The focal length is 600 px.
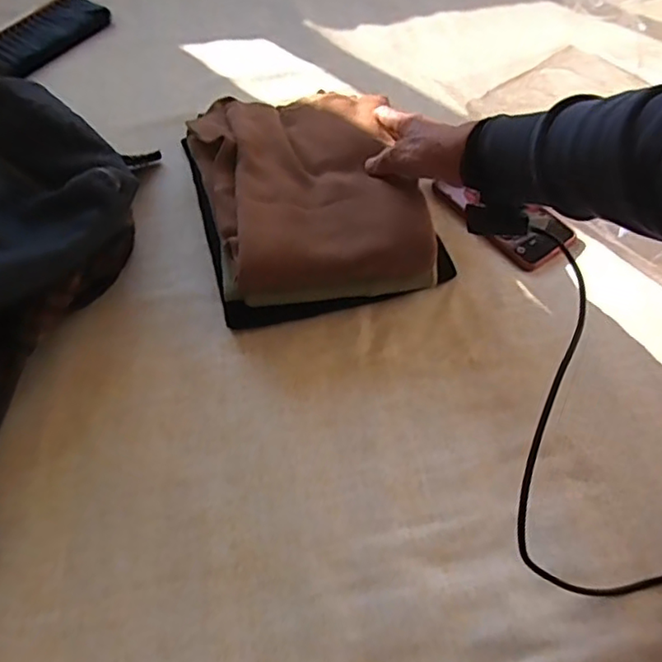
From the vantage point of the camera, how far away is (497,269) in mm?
648

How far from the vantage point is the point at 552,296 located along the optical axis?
0.62 m

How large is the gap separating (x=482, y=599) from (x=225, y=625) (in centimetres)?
19.6

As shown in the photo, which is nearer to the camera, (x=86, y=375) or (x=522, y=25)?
(x=86, y=375)

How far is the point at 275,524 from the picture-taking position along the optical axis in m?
0.49

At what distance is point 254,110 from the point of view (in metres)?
0.70

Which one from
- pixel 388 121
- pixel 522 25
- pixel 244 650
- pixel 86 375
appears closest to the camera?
pixel 244 650

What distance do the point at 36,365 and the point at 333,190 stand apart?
0.35 meters

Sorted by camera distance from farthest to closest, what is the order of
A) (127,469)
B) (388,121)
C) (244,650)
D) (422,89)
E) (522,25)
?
(522,25), (422,89), (388,121), (127,469), (244,650)

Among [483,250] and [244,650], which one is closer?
[244,650]

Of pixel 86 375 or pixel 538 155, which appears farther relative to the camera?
pixel 86 375

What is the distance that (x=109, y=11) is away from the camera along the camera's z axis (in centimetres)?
91.0

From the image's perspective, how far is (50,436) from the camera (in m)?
0.53

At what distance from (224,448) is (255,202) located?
0.25 meters

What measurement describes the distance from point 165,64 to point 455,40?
1.389 feet

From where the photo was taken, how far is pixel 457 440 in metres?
0.54

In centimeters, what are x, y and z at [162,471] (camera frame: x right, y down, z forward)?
(-14.5, 12.1, 51.2)

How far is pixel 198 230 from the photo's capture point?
67.8cm

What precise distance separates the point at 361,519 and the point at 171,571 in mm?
157

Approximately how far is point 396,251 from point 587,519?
11.57 inches

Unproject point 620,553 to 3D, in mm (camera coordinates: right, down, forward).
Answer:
(231, 178, 476)

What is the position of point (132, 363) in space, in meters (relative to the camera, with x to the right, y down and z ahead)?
(-0.191, 0.031, 0.576)

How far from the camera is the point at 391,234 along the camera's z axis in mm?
592
